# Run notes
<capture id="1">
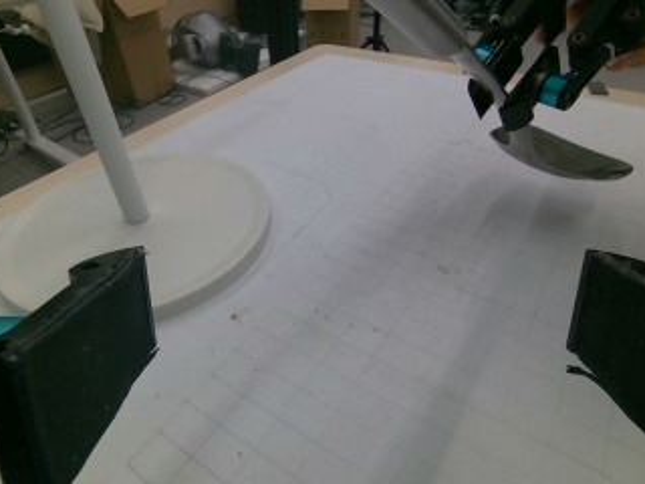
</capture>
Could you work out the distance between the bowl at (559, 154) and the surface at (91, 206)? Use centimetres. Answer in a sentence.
The distance of the bowl at (559, 154) from the surface at (91, 206) is about 36.4 cm.

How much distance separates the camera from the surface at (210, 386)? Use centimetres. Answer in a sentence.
From the viewpoint of this photo, the surface at (210, 386) is 24.0 cm away.

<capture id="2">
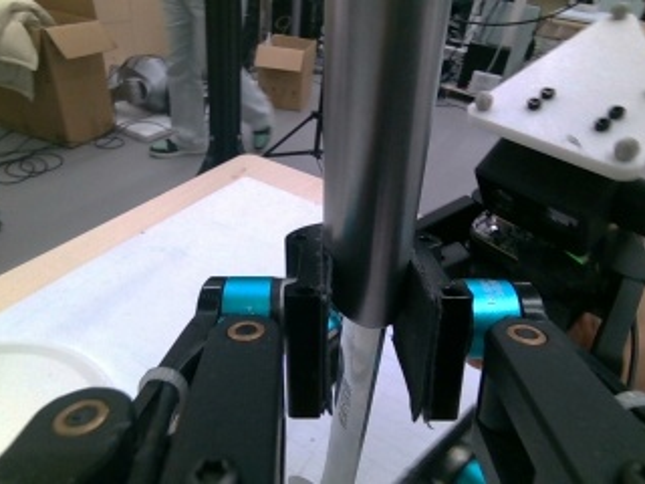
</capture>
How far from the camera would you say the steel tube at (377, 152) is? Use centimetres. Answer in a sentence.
Along the camera's viewing axis, the steel tube at (377, 152) is 7.1 cm out.

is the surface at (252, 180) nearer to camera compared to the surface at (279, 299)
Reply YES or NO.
NO

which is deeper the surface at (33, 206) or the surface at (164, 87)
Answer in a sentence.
Of the surface at (33, 206) and the surface at (164, 87), the camera is farther from the surface at (164, 87).

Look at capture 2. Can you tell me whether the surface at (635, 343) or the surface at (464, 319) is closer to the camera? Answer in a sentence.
Of the surface at (464, 319) and the surface at (635, 343), the one nearer the lens is the surface at (464, 319).

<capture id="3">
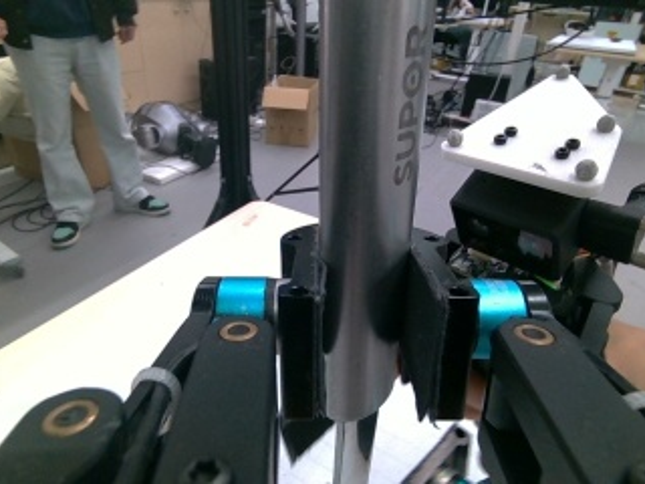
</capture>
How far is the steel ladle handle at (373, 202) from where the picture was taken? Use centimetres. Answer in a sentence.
In this image, the depth of the steel ladle handle at (373, 202) is roughly 8.1 cm.

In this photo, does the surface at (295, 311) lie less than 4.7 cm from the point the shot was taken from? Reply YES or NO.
NO

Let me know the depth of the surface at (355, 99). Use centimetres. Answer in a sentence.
The distance from the camera to the surface at (355, 99) is 7.4 cm.

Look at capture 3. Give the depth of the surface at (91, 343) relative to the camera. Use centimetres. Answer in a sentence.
Looking through the camera, the surface at (91, 343) is about 45.8 cm away.

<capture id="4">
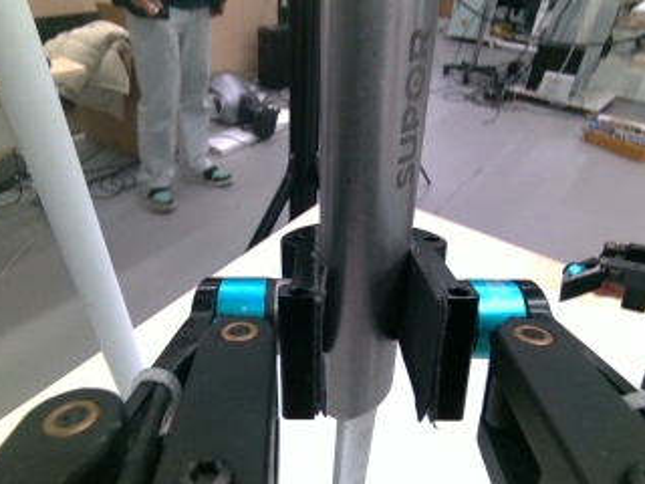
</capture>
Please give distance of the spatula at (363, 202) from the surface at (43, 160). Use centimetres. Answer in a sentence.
In the real scene, the spatula at (363, 202) and the surface at (43, 160) are separated by 14.5 cm, point to point.

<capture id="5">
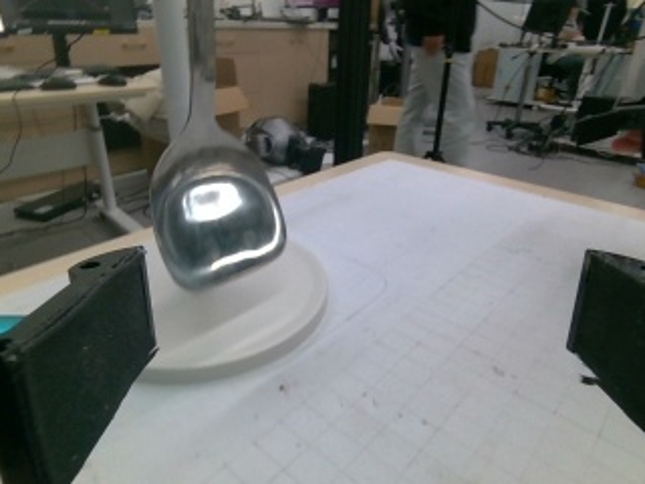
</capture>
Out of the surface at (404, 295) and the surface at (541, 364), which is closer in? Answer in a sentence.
Depth-wise, of the surface at (404, 295) and the surface at (541, 364), the nearer is the surface at (541, 364).

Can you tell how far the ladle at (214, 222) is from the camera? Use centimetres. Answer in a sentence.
The depth of the ladle at (214, 222) is 26.6 cm.

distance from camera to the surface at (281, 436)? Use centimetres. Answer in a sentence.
From where the picture was taken, the surface at (281, 436) is about 24.5 cm away.

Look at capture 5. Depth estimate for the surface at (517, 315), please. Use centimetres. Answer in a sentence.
The surface at (517, 315) sits 35.4 cm from the camera.

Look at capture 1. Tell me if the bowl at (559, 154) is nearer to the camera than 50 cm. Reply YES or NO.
YES

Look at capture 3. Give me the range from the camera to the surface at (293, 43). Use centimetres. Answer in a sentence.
The range from the camera to the surface at (293, 43) is 345.9 cm.

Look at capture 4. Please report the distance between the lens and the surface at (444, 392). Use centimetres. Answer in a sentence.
The depth of the surface at (444, 392) is 8.0 cm.

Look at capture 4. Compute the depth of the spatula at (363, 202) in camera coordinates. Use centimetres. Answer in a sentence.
The spatula at (363, 202) lies at roughly 8.1 cm from the camera.

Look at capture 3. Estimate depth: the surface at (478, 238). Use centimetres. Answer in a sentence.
The surface at (478, 238) has a depth from the camera of 16.5 cm.

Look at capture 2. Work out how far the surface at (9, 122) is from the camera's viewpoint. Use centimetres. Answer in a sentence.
From the lens, the surface at (9, 122) is about 203.8 cm away.

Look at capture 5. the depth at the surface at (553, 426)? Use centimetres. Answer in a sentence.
The surface at (553, 426) lies at roughly 25.7 cm from the camera.

